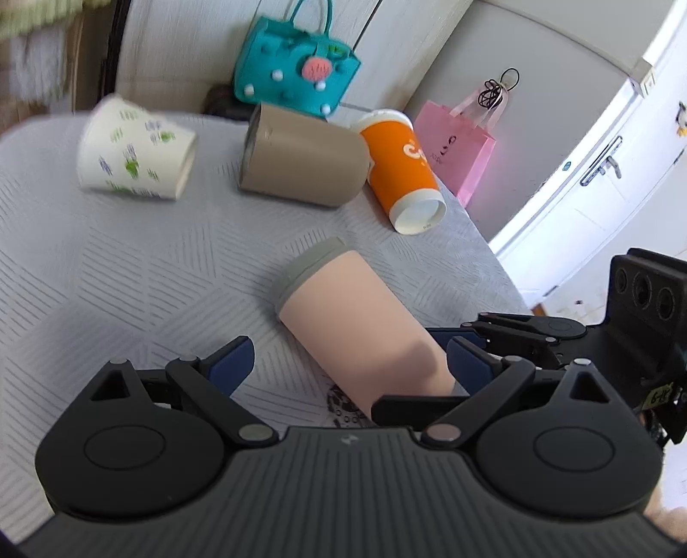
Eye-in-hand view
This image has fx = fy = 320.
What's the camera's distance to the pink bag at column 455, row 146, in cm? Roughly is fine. 91
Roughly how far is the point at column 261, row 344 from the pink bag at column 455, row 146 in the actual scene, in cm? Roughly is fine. 92
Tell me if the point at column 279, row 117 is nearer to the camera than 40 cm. yes
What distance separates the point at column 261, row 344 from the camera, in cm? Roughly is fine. 18
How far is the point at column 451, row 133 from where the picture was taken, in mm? 933
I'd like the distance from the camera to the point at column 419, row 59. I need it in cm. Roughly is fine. 98
